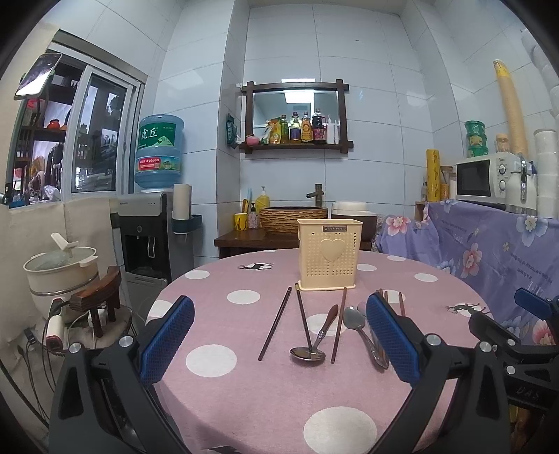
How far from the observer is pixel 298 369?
232 mm

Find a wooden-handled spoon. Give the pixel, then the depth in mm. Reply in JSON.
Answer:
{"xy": [331, 317], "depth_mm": 342}

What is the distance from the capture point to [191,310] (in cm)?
10.2

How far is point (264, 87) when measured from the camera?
1.297m

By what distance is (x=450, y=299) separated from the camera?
35.5cm

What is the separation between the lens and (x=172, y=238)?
0.943 meters

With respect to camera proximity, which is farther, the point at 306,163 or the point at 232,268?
the point at 306,163

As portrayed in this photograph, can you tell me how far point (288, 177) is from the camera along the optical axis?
1436mm

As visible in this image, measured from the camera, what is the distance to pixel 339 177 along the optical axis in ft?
4.580

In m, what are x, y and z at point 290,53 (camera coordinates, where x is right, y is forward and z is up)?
(0.081, 1.246, 1.437)

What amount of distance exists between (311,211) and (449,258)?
31.66 inches

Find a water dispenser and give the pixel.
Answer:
(153,224)

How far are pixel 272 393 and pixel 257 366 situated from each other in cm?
5.1

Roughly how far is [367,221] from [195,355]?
90.5 cm

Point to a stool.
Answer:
(88, 297)

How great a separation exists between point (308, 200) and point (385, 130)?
2.594ft

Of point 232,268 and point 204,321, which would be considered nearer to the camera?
point 204,321

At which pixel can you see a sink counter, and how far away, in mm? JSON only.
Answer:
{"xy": [279, 238], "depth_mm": 1085}

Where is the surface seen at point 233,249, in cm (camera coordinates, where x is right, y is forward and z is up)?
(-24.2, 109.5, -7.6)

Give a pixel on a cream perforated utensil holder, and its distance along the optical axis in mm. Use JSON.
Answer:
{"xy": [329, 257], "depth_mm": 457}

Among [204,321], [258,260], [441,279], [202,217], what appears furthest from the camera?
[202,217]

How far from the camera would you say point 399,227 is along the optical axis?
939 mm

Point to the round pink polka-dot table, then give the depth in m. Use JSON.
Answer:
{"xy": [265, 391], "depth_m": 0.195}
